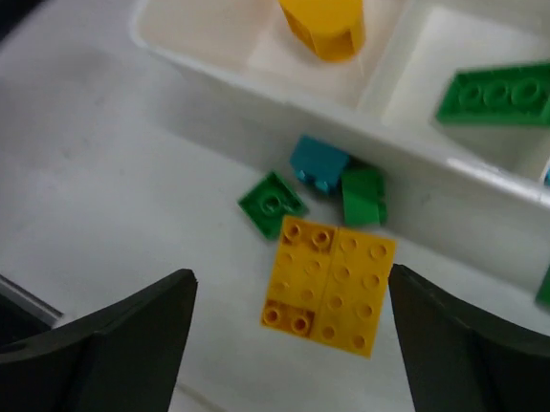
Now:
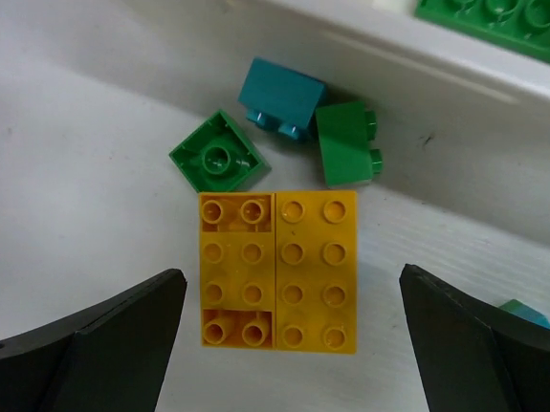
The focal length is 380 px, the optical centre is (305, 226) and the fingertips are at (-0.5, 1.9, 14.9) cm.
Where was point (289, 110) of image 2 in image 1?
[323, 171]
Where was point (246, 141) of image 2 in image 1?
[293, 192]
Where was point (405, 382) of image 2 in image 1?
[400, 389]
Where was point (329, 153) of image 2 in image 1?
[349, 203]
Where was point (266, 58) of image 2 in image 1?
[310, 135]
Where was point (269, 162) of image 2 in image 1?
[308, 207]
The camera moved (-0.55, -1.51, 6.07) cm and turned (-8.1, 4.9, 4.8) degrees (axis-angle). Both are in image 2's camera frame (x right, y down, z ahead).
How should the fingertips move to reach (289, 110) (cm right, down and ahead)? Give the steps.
Same point in image 1: (323, 171)
Lens distortion: small
Without the rotation = (323, 171) rotated by (8.1, -4.9, -4.8) degrees = (283, 115)
Parallax in x = 283 - 289 = -6 px, too small to triangulate
Estimated depth ≈ 15.2 cm
Right of the camera = (x - centre x) × depth / focal length = (289 - 305) × 15.2 / 380 = -0.6 cm
Down from the camera = (y - centre y) × depth / focal length = (110 - 226) × 15.2 / 380 = -4.6 cm
From the fingertips = (right, down, depth) - fingertips = (-0.6, -4.6, 15.2) - (-0.5, 1.9, 14.9) = (-0.1, -6.5, 0.3) cm
Between the fingers? no
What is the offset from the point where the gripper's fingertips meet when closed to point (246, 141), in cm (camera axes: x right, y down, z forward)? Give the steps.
Same point in image 1: (293, 192)
Lens distortion: small
Without the rotation = (293, 192) rotated by (8.1, -4.9, -4.8) degrees = (254, 139)
Parallax in x = 254 - 246 = 8 px, too small to triangulate
Estimated depth ≈ 16.6 cm
Right of the camera = (x - centre x) × depth / focal length = (246 - 305) × 16.6 / 380 = -2.6 cm
Down from the camera = (y - centre y) × depth / focal length = (141 - 226) × 16.6 / 380 = -3.7 cm
From the fingertips = (right, down, depth) - fingertips = (-2.6, -3.7, 16.6) - (-0.5, 1.9, 14.9) = (-2.1, -5.6, 1.7) cm
Between the fingers? no
